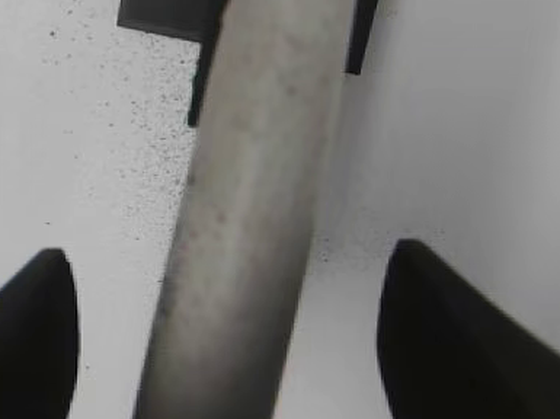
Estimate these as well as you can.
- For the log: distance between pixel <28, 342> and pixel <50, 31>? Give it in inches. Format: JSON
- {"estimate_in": 6.0}
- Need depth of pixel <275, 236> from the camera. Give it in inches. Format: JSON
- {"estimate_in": 3.6}
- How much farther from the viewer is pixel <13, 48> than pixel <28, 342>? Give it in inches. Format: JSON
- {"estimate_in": 5.1}
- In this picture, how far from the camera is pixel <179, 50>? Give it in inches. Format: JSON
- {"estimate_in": 8.8}
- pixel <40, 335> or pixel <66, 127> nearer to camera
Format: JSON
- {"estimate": "pixel <40, 335>"}
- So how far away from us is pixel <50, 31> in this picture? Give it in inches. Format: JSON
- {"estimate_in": 8.7}
